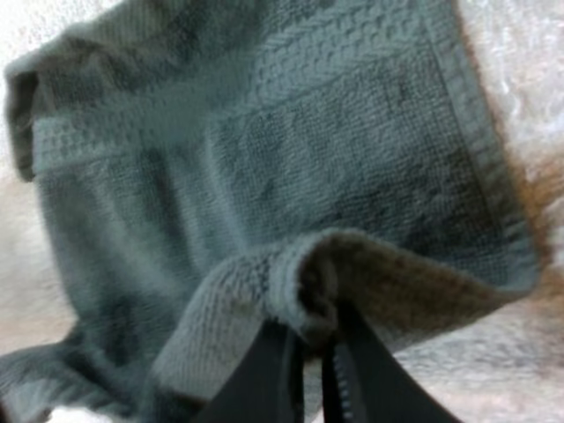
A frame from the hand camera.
distance from pixel (x=502, y=20) to the towel at (x=263, y=158) (inches) ... 3.1
far object pixel (x=69, y=117) vs the towel at (x=263, y=158) ... pixel (x=69, y=117)
range to pixel (x=502, y=20) (inches) ... 6.1
distance from camera to pixel (x=111, y=54) (inches) ... 6.5
pixel (x=441, y=168) distance to camera (inches) ... 4.8
viewer distance to pixel (x=470, y=384) (inches) ... 6.9
measured distance pixel (x=495, y=30) to pixel (x=513, y=270) (inches) ... 3.0
Euclidean distance pixel (x=441, y=168) to pixel (x=470, y=384) (inches) ... 3.4
